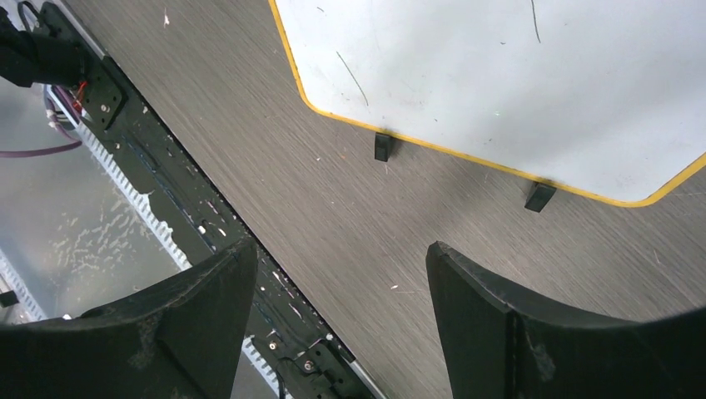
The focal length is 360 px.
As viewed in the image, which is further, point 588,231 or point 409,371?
point 409,371

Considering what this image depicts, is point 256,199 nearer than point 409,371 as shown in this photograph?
No

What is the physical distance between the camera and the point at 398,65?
0.26 metres

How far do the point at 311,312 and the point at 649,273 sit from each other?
328 millimetres

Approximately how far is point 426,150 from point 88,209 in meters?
0.52

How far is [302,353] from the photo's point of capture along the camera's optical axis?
0.43 m

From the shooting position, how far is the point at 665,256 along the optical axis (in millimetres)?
286

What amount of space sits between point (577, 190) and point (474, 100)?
114 millimetres

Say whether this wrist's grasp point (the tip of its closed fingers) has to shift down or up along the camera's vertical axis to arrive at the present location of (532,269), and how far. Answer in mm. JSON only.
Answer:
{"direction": "down", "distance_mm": 42}

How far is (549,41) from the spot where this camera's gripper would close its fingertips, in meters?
0.16

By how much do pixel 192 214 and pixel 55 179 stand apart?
0.29 m

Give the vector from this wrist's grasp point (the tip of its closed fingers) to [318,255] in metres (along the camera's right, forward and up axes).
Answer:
(-0.031, 0.261, -0.041)

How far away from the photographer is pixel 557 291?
0.32 metres

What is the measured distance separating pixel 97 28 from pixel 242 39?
248 mm

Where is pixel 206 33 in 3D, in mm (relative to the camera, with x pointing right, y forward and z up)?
(-169, 423, 202)

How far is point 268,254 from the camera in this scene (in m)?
0.44

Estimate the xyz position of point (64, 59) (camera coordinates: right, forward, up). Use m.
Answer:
(-0.374, 0.469, 0.191)

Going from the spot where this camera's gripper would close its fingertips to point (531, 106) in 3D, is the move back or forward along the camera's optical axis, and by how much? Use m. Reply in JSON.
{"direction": "forward", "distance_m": 0.086}

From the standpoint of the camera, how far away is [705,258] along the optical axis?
277 millimetres

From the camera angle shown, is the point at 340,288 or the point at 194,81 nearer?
the point at 340,288

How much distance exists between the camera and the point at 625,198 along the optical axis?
0.27m

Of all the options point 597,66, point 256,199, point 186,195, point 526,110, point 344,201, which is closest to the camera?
point 597,66

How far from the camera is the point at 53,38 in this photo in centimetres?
47.0

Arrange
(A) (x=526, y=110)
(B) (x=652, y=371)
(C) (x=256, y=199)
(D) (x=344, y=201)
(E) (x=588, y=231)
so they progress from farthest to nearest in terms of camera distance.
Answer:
(C) (x=256, y=199), (D) (x=344, y=201), (E) (x=588, y=231), (A) (x=526, y=110), (B) (x=652, y=371)

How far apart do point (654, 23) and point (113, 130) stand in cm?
58.2

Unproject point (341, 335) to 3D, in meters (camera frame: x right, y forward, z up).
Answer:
(-0.008, 0.415, -0.152)

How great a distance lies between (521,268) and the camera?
12.97 inches
